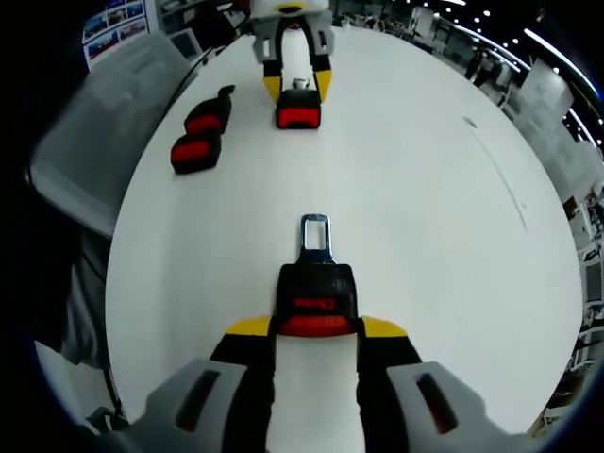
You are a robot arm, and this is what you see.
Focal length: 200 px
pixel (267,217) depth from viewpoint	0.162m
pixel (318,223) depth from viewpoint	0.161m
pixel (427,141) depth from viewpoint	0.225m
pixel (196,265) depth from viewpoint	0.141m
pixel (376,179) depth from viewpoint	0.186m
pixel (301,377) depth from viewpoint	0.113m
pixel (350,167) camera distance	0.190m
